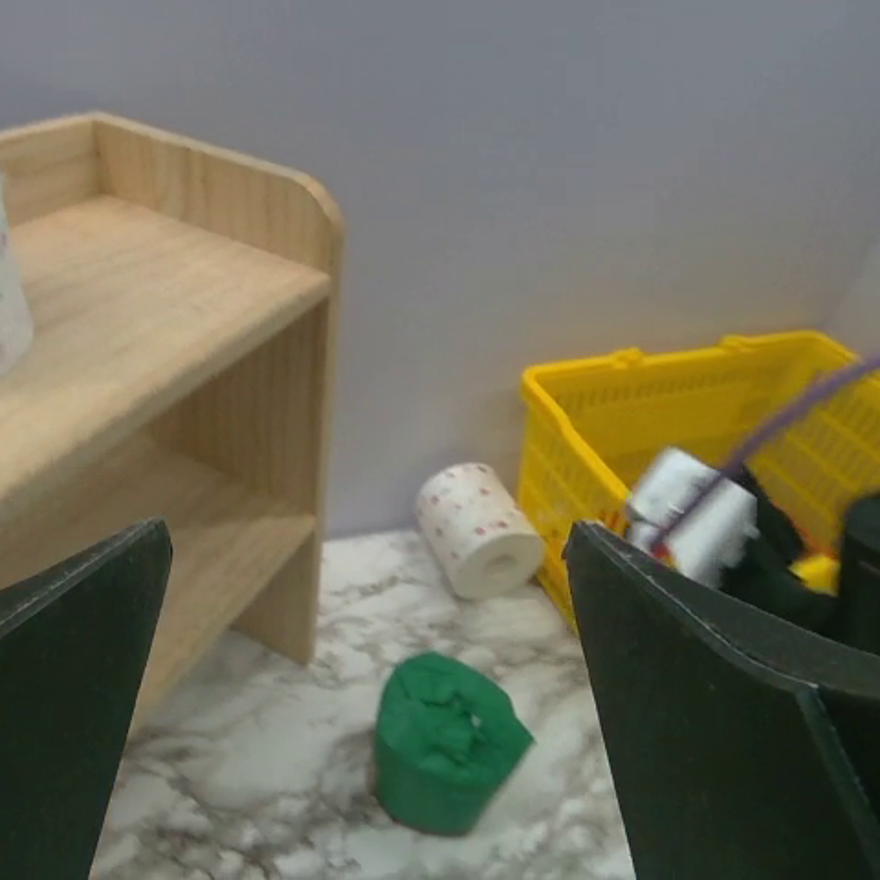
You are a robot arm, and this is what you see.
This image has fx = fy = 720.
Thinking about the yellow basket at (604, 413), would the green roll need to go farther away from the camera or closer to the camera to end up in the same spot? farther
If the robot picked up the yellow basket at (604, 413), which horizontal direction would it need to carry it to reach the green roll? left
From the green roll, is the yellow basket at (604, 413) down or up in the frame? up
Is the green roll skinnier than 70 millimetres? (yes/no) no
